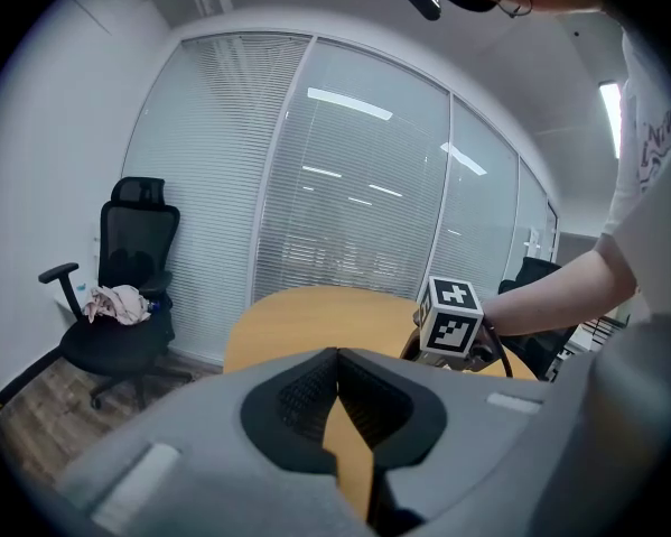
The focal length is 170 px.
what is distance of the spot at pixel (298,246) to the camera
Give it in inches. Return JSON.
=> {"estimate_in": 36.4}
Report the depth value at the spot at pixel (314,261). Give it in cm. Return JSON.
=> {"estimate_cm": 95.9}
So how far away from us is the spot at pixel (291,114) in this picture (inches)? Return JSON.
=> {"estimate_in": 29.2}
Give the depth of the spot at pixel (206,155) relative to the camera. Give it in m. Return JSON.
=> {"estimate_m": 0.706}
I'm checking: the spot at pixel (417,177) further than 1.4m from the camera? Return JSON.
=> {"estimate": false}
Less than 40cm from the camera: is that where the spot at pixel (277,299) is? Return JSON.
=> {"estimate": false}
